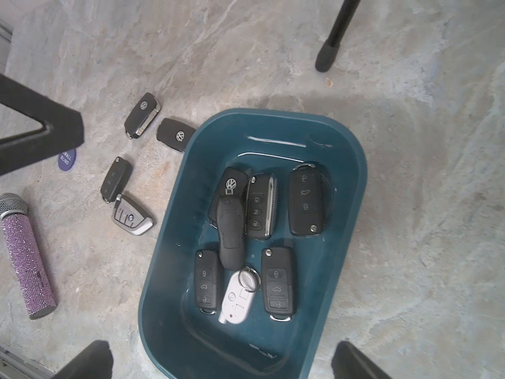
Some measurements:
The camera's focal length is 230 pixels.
> Q: how far are the fingertips from the glossy teal storage box @ [241, 367], in inches? Return JSON.
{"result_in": 7.2}
> The smooth black car key @ [207, 264] sideways from the fingers: how far, in inches? Return JSON. Positive means right.
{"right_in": -0.6}
> I want to know the distance between the gripper fingertips and the silver car key @ [131, 219]. In inches, please. Return JSON.
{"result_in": 10.9}
